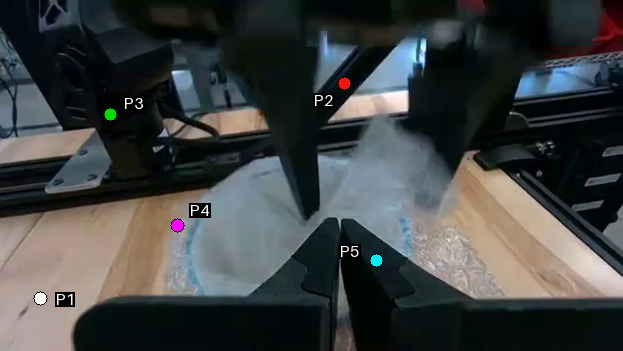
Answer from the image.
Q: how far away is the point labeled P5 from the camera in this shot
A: around 7.3 centimetres
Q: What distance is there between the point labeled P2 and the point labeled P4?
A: around 19.6 centimetres
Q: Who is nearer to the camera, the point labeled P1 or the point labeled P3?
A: the point labeled P1
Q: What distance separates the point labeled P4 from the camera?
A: around 28.0 centimetres
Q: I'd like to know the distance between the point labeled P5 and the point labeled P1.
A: around 27.0 centimetres
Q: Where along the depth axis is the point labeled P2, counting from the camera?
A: around 28.3 centimetres
